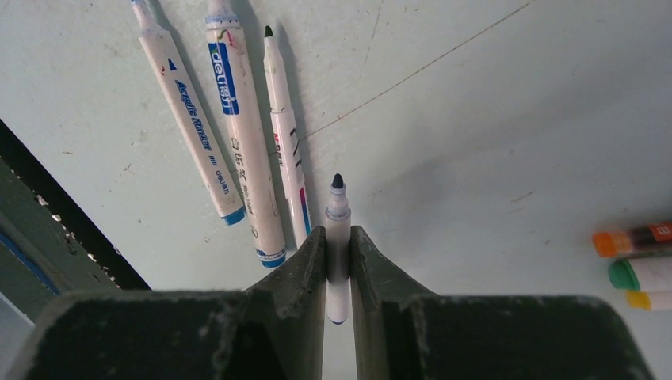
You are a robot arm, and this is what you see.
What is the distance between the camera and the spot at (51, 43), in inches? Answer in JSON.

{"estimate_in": 6.4}

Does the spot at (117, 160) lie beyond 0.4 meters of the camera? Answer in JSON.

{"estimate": false}

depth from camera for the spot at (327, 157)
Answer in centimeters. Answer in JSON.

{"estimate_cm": 15.6}

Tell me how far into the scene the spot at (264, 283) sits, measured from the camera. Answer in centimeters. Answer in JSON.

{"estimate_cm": 8.6}

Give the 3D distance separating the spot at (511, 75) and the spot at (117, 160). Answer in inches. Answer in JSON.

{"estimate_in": 7.8}

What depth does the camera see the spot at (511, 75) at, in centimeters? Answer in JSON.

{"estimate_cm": 12.3}

